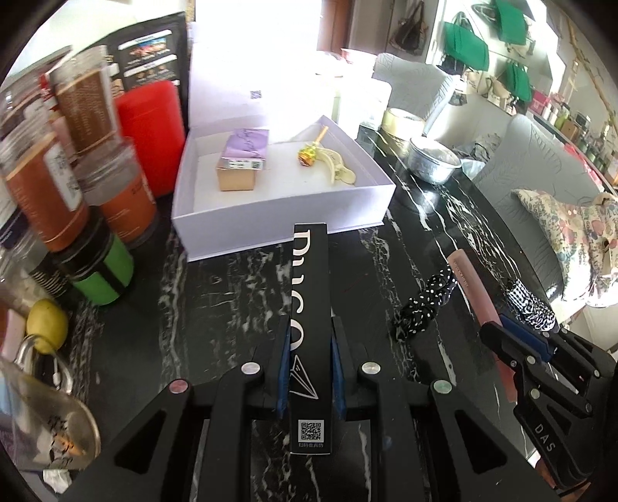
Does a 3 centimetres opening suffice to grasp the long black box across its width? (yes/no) Yes
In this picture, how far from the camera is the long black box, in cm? 8.9
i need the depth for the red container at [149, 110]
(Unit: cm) 18.1
